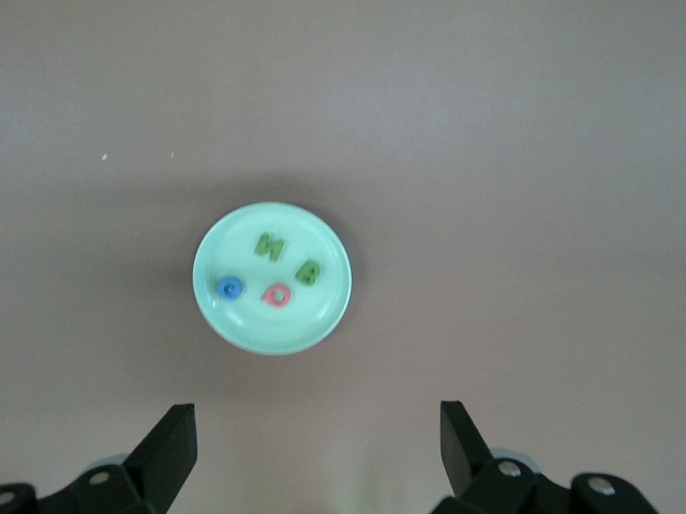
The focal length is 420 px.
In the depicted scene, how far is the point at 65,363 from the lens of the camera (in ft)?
1.867

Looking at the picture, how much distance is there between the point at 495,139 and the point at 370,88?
0.547ft

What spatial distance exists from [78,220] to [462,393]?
56.9 centimetres

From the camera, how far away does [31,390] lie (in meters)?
0.577

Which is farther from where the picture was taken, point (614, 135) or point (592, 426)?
point (592, 426)

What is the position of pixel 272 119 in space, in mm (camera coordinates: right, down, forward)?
(-87, -167, 495)

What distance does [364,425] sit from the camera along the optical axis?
0.611 meters

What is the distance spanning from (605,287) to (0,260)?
80.2 centimetres

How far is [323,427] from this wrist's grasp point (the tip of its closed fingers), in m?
0.485

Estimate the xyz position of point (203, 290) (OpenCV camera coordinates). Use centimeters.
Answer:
(-18.2, 4.1, 52.8)

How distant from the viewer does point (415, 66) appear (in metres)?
0.485

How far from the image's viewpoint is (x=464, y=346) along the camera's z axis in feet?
1.911

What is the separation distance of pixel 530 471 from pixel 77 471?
0.729 m

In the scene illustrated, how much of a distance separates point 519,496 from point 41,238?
609 millimetres

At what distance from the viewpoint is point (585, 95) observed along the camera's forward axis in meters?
0.499

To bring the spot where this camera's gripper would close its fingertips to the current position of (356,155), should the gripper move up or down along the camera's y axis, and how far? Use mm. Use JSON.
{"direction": "up", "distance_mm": 186}

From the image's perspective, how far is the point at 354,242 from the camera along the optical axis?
0.538m

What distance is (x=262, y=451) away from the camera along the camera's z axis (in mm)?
616

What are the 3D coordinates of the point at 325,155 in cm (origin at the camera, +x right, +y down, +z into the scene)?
(-2.5, -12.6, 50.8)

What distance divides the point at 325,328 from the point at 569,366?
36.1 cm

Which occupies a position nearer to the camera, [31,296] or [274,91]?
[274,91]

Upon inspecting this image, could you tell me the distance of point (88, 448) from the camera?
23.80 inches

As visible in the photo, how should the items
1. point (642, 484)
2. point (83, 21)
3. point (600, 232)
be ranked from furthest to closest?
point (642, 484) > point (600, 232) > point (83, 21)

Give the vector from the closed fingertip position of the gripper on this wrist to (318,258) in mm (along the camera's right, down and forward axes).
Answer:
(-24, -60, 375)

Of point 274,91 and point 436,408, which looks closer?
point 274,91

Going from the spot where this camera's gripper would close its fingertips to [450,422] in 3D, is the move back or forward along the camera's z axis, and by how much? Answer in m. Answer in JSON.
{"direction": "back", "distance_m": 0.032}

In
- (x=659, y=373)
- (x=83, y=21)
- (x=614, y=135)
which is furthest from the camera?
(x=659, y=373)
